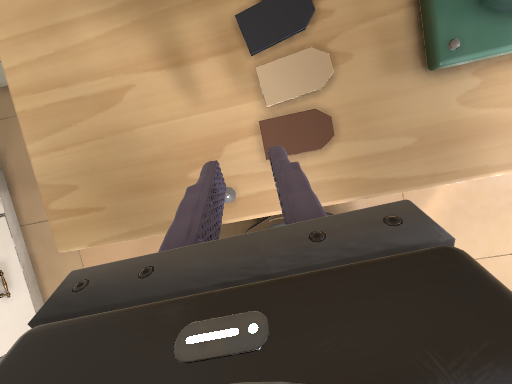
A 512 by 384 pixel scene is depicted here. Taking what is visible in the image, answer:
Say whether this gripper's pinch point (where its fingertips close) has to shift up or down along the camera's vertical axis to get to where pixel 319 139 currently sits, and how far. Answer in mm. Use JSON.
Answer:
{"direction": "up", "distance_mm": 35}

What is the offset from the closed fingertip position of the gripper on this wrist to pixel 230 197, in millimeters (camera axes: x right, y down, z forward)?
(-20, 23, 78)

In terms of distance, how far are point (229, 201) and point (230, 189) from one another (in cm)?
1.3

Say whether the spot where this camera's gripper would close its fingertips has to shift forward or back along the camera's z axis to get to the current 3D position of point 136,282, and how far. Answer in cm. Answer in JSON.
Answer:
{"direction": "back", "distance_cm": 11.5}

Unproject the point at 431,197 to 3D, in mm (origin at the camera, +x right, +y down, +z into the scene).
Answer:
(691, 22, 973)

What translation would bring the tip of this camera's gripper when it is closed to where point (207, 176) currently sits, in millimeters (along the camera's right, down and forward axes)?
(-23, 8, -30)

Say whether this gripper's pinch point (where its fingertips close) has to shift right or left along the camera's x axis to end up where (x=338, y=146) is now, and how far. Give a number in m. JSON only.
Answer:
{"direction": "right", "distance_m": 0.090}

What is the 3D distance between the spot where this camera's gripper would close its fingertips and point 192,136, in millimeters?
105

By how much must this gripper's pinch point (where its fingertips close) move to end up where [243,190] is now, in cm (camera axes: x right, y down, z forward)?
(-0.6, 1.6, 7.9)

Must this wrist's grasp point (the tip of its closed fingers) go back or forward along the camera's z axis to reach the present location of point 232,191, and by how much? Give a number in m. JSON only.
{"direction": "forward", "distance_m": 0.078}

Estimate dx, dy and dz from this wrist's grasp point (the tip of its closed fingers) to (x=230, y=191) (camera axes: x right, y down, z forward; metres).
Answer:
(-0.020, 0.017, 0.078)

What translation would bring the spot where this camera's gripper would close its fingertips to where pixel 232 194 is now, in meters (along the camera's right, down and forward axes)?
(-0.018, 0.020, 0.078)

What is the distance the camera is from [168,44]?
0.251 meters

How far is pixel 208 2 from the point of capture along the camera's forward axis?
243 mm

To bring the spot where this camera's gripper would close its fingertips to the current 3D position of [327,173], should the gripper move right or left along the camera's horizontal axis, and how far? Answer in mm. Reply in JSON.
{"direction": "right", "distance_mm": 81}

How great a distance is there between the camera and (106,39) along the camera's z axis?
0.839 feet

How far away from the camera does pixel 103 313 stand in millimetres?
62

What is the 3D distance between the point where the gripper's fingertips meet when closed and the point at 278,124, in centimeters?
8.6
